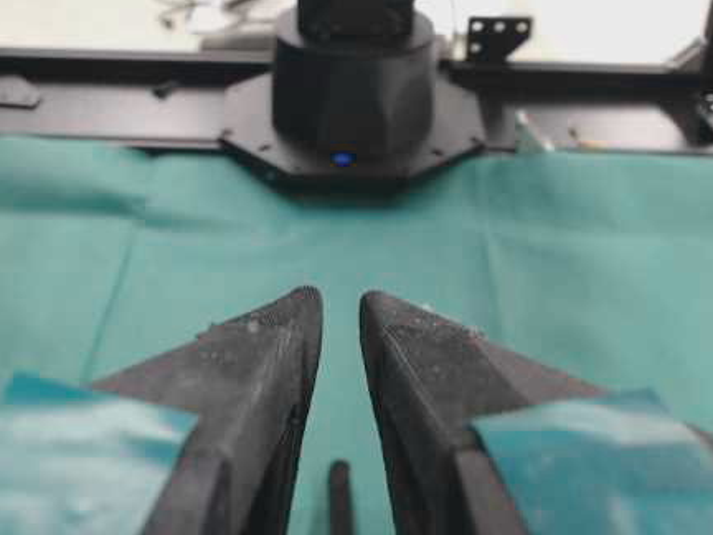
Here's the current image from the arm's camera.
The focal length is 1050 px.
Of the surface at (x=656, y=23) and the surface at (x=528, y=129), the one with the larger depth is the surface at (x=656, y=23).
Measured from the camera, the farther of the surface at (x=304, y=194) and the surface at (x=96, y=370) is the surface at (x=304, y=194).
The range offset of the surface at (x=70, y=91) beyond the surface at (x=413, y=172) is 15cm.
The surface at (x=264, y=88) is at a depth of 86cm.
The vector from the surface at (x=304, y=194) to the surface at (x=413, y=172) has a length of 8cm.
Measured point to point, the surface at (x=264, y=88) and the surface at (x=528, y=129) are 22cm apart.
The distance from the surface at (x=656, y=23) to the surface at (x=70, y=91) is 159cm.
